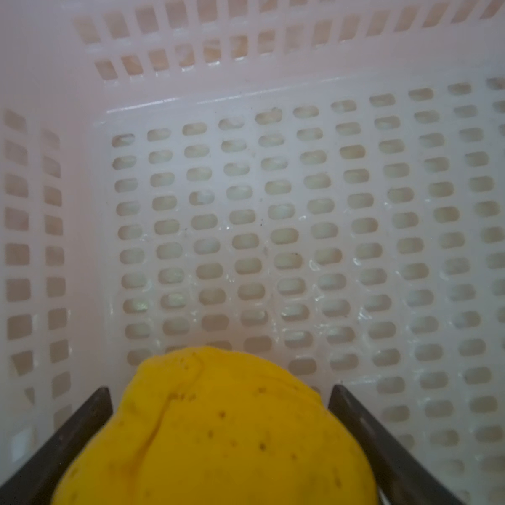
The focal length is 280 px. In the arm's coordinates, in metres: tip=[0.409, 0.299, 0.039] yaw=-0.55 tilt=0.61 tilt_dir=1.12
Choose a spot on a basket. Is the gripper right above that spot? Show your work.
Basket: pixel (82, 196)
Where the gripper would land: (215, 401)
Gap right in the image ≈ -0.055 m
Gap up in the image ≈ 0.070 m
Image right, in the arm's axes = (cos(yaw), sin(yaw)) = (cos(-0.55), sin(-0.55)) = (0.853, -0.523)
Image up, in the arm's axes = (-sin(yaw), cos(yaw)) = (0.523, 0.853)
Move = gap right × image right + gap up × image up = -0.055 × (0.853, -0.523) + 0.070 × (0.523, 0.853) = (-0.010, 0.088) m
Goal = tip + move = (0.409, 0.299) + (-0.010, 0.088) = (0.399, 0.387) m
Distance to move = √((-0.010)² + 0.088²) = 0.089 m
Lined up (within 0.02 m)? 0.089 ≥ 0.02, so no
